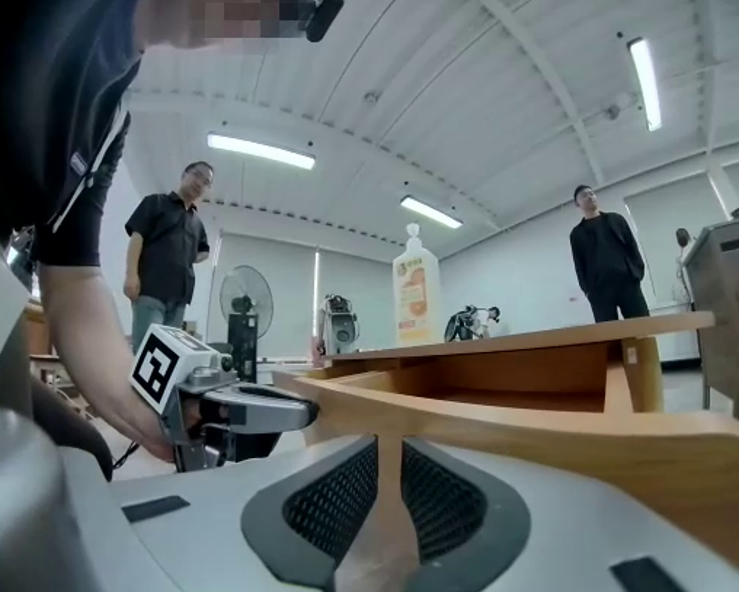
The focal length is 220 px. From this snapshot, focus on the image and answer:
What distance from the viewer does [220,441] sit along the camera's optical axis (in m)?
0.18

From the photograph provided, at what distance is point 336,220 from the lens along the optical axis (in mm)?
4011

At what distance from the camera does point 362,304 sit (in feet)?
14.40

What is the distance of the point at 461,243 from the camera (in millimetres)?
4488

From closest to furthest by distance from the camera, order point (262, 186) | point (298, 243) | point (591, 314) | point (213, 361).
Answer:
point (213, 361), point (591, 314), point (262, 186), point (298, 243)

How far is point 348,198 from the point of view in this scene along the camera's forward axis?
11.244 ft

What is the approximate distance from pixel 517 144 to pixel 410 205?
163.7 centimetres

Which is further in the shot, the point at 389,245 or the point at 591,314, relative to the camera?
the point at 389,245

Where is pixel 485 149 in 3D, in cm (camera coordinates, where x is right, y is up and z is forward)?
(141.2, 193.0, 233.3)

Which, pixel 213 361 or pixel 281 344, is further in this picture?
pixel 281 344

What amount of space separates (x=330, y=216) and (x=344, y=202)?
44.8 cm

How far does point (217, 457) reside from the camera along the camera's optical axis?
166 millimetres

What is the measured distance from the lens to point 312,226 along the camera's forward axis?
159.41 inches

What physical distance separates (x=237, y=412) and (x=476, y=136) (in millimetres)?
3176

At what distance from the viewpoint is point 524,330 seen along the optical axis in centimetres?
313.3

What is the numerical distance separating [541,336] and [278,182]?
3.64 meters

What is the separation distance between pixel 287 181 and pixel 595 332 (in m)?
3.60

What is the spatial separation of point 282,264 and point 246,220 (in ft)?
3.24

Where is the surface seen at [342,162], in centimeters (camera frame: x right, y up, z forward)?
(-37.9, 177.3, 271.8)

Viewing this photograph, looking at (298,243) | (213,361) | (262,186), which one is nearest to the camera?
(213,361)

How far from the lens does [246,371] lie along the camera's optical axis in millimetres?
2588

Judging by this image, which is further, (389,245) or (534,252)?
(389,245)

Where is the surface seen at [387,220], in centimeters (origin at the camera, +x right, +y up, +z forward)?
(32.2, 142.4, 402.4)
